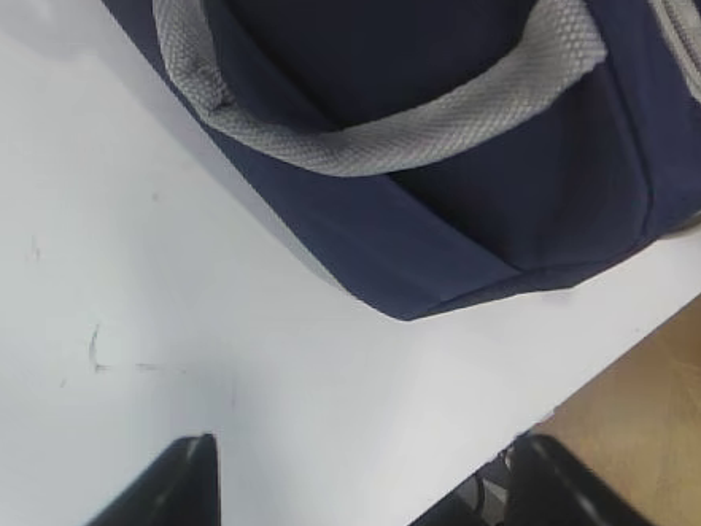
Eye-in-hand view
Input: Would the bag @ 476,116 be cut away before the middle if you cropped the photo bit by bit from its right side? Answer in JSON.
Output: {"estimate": "yes"}
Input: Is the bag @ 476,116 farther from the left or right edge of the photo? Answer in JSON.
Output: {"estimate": "left"}
